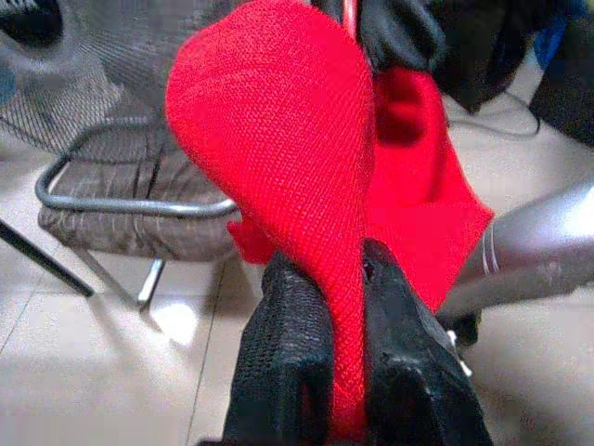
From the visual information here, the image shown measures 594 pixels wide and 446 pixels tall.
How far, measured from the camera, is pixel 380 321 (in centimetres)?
6.1

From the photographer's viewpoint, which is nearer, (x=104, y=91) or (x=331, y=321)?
(x=331, y=321)

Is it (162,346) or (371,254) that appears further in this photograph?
(162,346)

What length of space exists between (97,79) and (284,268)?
1.772ft

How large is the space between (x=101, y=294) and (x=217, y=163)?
1117mm

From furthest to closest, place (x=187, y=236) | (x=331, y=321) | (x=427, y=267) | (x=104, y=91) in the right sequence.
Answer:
(x=187, y=236), (x=104, y=91), (x=427, y=267), (x=331, y=321)

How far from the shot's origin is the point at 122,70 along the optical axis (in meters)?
0.498

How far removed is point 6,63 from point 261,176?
573mm

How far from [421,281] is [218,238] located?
539mm

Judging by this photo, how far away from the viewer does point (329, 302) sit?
2.58 inches

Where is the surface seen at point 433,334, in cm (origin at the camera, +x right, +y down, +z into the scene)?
(2.2, 1.8, 6.1)

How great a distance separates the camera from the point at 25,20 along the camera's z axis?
0.439 meters

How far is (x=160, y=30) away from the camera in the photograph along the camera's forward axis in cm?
47.7

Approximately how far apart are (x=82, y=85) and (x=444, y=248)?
535mm

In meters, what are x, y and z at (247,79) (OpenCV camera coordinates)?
(-0.011, -0.029, 0.075)

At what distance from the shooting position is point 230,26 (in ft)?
0.267

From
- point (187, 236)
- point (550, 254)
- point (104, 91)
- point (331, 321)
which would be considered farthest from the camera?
point (187, 236)

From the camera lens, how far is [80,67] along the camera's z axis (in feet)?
1.577

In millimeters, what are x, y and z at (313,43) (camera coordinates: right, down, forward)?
(3, -38, 79)

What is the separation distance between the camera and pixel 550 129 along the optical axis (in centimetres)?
121.3

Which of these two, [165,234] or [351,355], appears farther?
[165,234]

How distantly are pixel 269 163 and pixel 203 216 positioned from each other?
1.870ft

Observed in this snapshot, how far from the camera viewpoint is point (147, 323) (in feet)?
3.208
